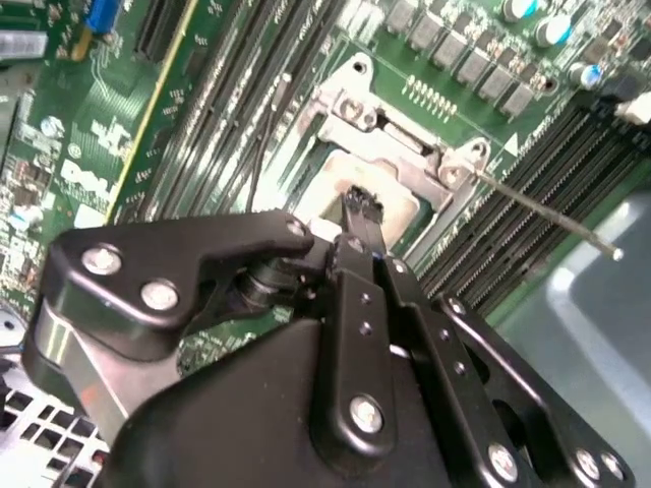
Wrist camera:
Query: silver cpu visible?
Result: Yes.
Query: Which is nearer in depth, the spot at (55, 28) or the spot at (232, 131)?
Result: The spot at (55, 28).
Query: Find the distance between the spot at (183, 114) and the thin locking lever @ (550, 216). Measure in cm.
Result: 12.9cm.
